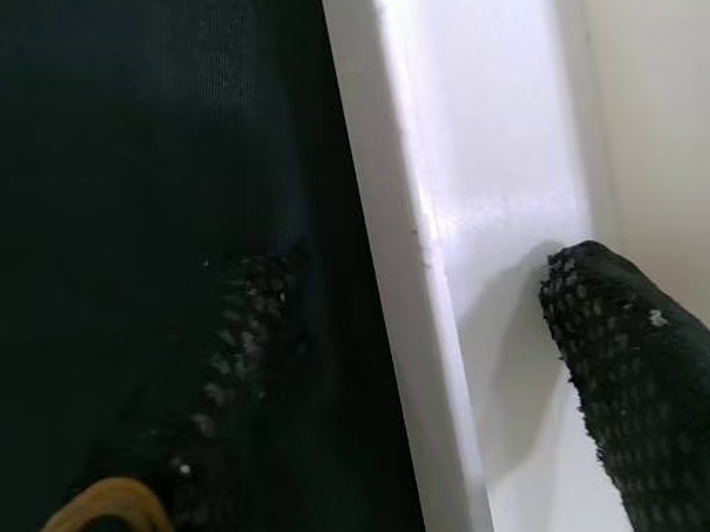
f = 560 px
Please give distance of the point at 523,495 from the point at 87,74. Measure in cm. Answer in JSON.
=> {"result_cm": 11.5}
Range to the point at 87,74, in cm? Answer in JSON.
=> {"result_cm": 9.4}
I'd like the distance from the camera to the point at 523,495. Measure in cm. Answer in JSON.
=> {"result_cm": 11.7}
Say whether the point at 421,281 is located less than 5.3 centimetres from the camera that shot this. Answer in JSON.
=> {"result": false}
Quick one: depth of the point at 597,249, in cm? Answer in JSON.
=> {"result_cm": 9.6}
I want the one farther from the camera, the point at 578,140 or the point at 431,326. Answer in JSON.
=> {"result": "point at 578,140"}
